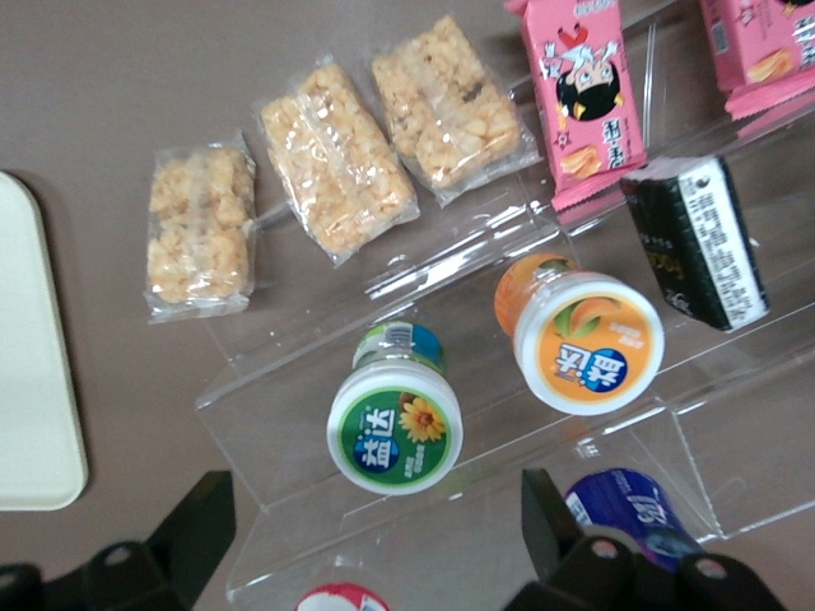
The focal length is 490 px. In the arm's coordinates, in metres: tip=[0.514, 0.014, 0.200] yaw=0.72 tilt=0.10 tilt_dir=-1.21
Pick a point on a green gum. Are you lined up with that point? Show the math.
Green gum: pixel (395, 427)
Spot straight below the gripper: (392, 419)
Gap right in the image ≈ 0.002 m
Gap up in the image ≈ -0.003 m
Image right, in the arm's axes = (cos(yaw), sin(yaw)) = (cos(0.72), sin(0.72)) = (0.752, 0.659)
Image up, in the arm's axes = (-sin(yaw), cos(yaw)) = (-0.659, 0.752)
Move = gap right × image right + gap up × image up = 0.002 × (0.752, 0.659) + (-0.003) × (-0.659, 0.752) = (0.003, -0.001) m
New position = tip + move = (0.514, 0.014) + (0.003, -0.001) = (0.517, 0.013) m
Distance to move = √(0.003² + (-0.001)²) = 0.003 m
Lined up (within 0.02 m)? 0.003 < 0.02, so yes
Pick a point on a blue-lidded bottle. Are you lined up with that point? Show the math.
Blue-lidded bottle: pixel (630, 508)
Spot straight below the gripper: (392, 419)
Gap right in the image ≈ 0.094 m
Gap up in the image ≈ -0.036 m
Image right, in the arm's axes = (cos(yaw), sin(yaw)) = (cos(0.72), sin(0.72)) = (0.752, 0.659)
Image up, in the arm's axes = (-sin(yaw), cos(yaw)) = (-0.659, 0.752)
Move = gap right × image right + gap up × image up = 0.094 × (0.752, 0.659) + (-0.036) × (-0.659, 0.752) = (0.094, 0.035) m
New position = tip + move = (0.514, 0.014) + (0.094, 0.035) = (0.608, 0.049) m
Distance to move = √(0.094² + 0.035²) = 0.100 m
Lined up (within 0.02 m)? 0.100 ≥ 0.02, so no
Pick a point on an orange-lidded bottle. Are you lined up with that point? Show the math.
Orange-lidded bottle: pixel (588, 348)
Spot straight below the gripper: (392, 419)
Gap right in the image ≈ 0.075 m
Gap up in the image ≈ 0.028 m
Image right, in the arm's axes = (cos(yaw), sin(yaw)) = (cos(0.72), sin(0.72)) = (0.752, 0.659)
Image up, in the arm's axes = (-sin(yaw), cos(yaw)) = (-0.659, 0.752)
Move = gap right × image right + gap up × image up = 0.075 × (0.752, 0.659) + 0.028 × (-0.659, 0.752) = (0.038, 0.070) m
New position = tip + move = (0.514, 0.014) + (0.038, 0.070) = (0.552, 0.084) m
Distance to move = √(0.038² + 0.070²) = 0.080 m
Lined up (within 0.02 m)? 0.080 ≥ 0.02, so no
